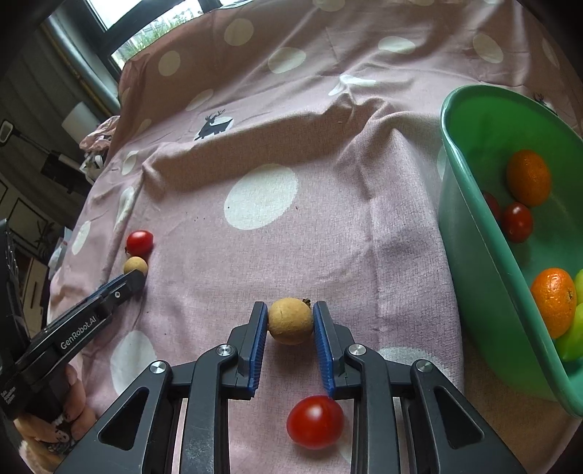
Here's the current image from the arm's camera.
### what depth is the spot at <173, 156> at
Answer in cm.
Close to 21.4 cm.

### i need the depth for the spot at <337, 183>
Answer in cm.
About 16.6 cm.

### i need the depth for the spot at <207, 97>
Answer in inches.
13.9 in or so.

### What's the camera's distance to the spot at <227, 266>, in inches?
6.4 in from the camera.

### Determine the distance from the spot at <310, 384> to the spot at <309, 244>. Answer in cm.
approx 8.9 cm

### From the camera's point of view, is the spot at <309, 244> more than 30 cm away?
no

